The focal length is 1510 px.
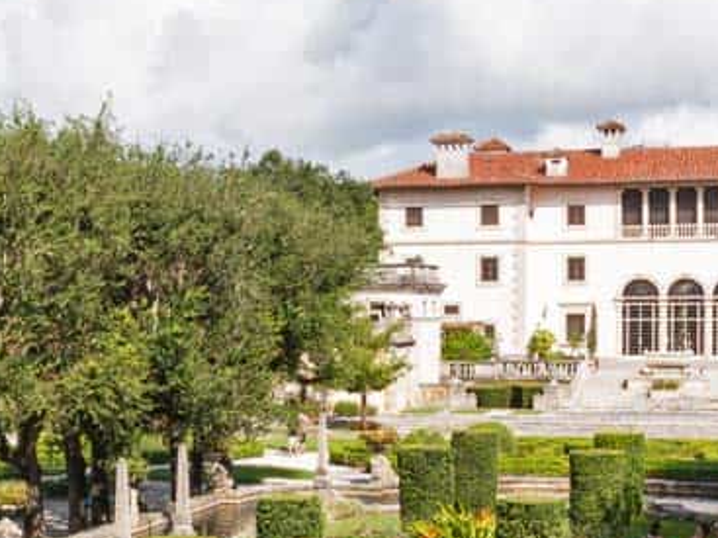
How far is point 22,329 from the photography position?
27075 mm

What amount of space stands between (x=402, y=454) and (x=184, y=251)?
8.32 metres

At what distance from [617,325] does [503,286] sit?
5.90 m

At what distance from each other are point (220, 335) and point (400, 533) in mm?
7734

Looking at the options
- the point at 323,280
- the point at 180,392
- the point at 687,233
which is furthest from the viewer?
the point at 687,233

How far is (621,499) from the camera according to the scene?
3016 cm

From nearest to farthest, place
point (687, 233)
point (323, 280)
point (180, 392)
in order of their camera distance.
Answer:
point (180, 392)
point (323, 280)
point (687, 233)

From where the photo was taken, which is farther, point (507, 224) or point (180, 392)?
point (507, 224)

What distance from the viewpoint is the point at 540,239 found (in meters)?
79.0

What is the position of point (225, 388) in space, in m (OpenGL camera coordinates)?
(-2.97, -2.67, -33.94)

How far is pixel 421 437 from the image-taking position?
4206 cm

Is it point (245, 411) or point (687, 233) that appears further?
point (687, 233)

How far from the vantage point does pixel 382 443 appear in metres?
49.5

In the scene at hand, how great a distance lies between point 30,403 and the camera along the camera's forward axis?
2581cm

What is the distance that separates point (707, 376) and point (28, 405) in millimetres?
48949

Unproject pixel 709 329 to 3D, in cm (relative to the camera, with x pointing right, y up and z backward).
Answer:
(1698, -309, -7735)

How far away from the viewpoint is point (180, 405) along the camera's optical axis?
111ft

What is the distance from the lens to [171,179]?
36.1m

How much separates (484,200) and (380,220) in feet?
18.0

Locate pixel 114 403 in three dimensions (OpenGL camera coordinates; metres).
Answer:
(-4.73, -2.60, -29.09)

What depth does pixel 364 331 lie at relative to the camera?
46.1 metres

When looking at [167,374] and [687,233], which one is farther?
[687,233]

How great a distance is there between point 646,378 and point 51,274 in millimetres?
45344
